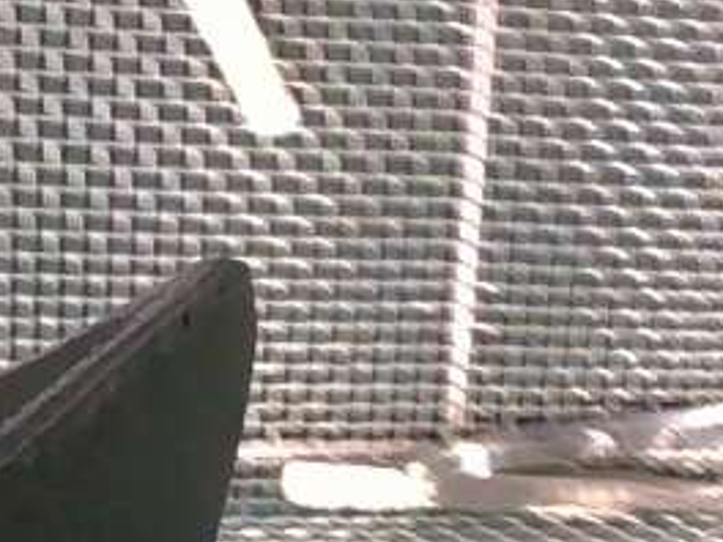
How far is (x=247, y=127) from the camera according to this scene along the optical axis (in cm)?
27.7

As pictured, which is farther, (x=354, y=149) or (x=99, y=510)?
(x=354, y=149)

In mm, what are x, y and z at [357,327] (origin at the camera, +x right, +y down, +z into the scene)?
(0, 13, 288)

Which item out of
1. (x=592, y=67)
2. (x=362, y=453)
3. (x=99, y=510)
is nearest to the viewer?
(x=99, y=510)

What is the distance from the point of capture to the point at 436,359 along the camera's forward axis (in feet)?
0.950

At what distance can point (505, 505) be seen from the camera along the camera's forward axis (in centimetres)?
28.8

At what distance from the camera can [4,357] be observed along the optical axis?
291 millimetres

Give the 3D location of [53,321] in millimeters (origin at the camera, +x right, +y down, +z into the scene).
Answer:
(-68, 10, 288)

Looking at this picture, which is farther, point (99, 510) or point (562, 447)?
point (562, 447)

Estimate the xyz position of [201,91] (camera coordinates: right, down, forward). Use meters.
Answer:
(-0.035, -0.041, 0.275)

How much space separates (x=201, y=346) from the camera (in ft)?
0.441

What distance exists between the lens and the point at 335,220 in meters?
0.282

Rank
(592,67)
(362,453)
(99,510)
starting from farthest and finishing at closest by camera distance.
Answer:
1. (362,453)
2. (592,67)
3. (99,510)

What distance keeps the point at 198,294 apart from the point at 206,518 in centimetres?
2.5

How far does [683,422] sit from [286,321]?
99 millimetres

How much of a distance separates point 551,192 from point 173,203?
3.41 inches

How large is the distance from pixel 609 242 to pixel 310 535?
0.316ft

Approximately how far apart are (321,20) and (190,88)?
0.108 feet

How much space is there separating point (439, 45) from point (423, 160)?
27 mm

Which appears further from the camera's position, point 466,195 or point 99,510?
point 466,195

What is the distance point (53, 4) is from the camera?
27.1 cm

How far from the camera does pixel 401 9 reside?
26.9 centimetres

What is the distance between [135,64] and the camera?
0.274m
